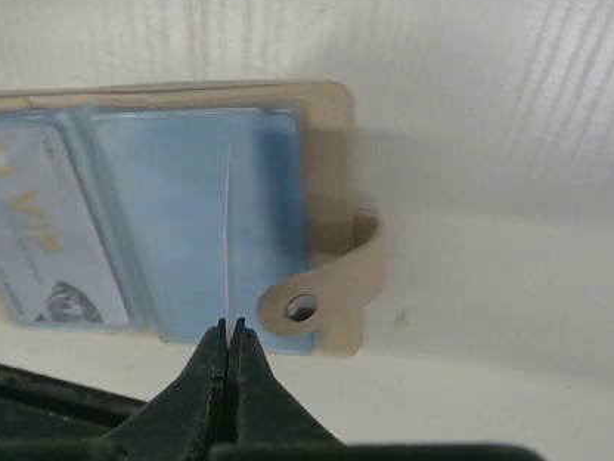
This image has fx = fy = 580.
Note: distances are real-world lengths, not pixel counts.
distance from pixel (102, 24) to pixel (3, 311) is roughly 149 millimeters
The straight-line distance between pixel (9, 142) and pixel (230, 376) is 133 millimeters.
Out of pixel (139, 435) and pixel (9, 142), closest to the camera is pixel (139, 435).
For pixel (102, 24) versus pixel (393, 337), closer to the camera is pixel (102, 24).
